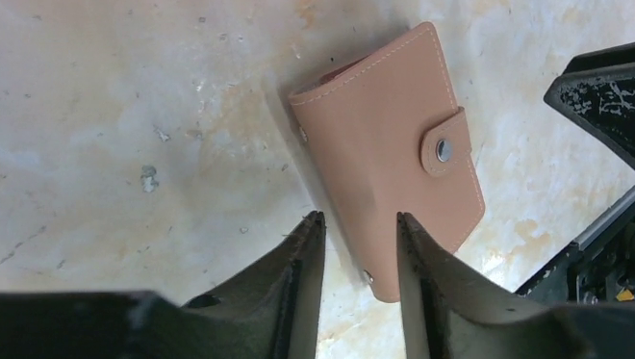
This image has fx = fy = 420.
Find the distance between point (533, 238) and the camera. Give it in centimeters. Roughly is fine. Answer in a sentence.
In camera coordinates, point (533, 238) has a depth of 28 cm.
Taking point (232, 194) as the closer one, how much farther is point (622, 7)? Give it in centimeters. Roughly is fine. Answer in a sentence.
Along the optical axis, point (622, 7) is offset behind point (232, 194) by 14 cm.
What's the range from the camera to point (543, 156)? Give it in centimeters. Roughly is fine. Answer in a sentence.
The distance from the camera to point (543, 156) comes out to 27 cm.
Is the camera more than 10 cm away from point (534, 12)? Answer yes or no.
yes
